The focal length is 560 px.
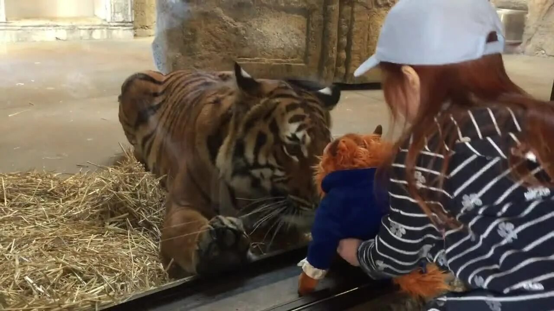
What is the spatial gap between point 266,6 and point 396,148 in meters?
0.86

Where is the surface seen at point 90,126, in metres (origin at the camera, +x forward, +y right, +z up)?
(1.81, -0.61, 0.09)

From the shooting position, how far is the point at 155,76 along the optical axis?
1.69 meters

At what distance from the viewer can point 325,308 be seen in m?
1.39

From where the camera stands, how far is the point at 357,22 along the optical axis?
2.22 metres

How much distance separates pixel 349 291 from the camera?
1469mm

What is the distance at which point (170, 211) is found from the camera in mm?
1542

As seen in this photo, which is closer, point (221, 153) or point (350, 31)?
point (221, 153)

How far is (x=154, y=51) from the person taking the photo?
61.3 inches

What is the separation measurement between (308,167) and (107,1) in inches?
26.3

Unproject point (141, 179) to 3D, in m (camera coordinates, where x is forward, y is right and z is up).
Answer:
(1.73, -0.42, -0.08)

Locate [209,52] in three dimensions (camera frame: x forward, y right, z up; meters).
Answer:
(1.59, -0.19, 0.29)

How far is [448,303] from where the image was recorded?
3.55 ft

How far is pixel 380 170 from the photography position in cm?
113

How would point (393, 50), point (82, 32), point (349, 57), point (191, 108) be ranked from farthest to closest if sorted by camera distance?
point (349, 57) > point (191, 108) > point (82, 32) > point (393, 50)

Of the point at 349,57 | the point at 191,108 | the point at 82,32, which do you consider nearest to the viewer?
the point at 82,32

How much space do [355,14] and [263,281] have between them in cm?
131

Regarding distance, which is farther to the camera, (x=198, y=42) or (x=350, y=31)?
(x=350, y=31)

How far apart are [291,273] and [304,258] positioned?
7 centimetres

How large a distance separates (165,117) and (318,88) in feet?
1.59

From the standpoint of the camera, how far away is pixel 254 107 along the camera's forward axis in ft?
5.03

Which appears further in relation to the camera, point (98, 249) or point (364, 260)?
point (98, 249)

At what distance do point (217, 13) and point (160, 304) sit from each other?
2.64ft
